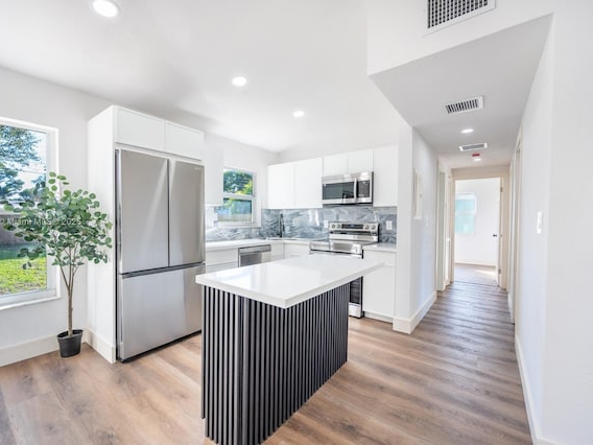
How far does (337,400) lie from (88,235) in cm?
244

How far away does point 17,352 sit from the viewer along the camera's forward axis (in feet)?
7.45

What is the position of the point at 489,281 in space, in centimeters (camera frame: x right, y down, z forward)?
(395, 122, 586)

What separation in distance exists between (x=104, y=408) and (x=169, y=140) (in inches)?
91.4

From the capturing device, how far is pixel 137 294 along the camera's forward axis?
2422 millimetres

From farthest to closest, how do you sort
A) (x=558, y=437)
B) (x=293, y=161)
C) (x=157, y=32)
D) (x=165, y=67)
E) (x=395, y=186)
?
(x=293, y=161)
(x=395, y=186)
(x=165, y=67)
(x=157, y=32)
(x=558, y=437)

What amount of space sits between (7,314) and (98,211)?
3.73 ft

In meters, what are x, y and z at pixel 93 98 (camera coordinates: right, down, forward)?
(-2.08, -1.27, 2.68)

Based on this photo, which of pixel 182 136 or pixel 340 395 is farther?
pixel 182 136

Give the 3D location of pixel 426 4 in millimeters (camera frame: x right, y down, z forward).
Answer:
(797, -1344, 1735)

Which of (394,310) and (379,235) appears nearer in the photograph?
(394,310)

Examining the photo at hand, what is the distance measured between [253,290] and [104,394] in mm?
1657

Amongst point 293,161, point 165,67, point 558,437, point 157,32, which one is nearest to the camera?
point 558,437

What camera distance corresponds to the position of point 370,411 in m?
1.89

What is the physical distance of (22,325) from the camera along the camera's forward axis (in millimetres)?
2313

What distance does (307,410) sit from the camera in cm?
187

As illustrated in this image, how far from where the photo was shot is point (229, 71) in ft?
8.22

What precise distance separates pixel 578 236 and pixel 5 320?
4.05 meters

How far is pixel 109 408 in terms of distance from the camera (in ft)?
5.85

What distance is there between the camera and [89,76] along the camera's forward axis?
7.82 ft

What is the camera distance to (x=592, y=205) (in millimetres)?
1391

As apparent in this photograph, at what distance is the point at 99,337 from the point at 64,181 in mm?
1531

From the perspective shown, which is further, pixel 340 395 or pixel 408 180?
pixel 408 180
